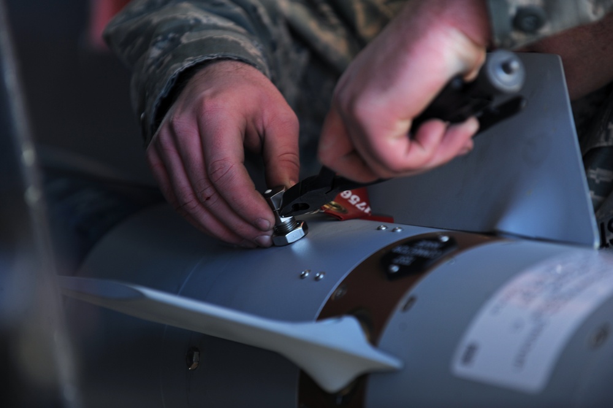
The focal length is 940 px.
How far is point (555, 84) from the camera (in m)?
0.58
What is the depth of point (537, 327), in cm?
45.3
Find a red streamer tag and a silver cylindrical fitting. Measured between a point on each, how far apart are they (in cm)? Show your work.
Red streamer tag: at (353, 206), depth ≈ 64.9 cm
Silver cylindrical fitting: at (284, 223), depth ≈ 61.7 cm
Gap across the image ≈ 4.9 cm
Depth gap = 64.9 - 61.7 = 3.2 cm
Total distance = √(gap across the image² + depth gap²) = √(4.9² + 3.2²) = 5.9 cm
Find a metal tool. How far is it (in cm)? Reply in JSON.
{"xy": [442, 108], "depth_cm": 50.1}
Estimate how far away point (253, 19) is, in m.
0.83
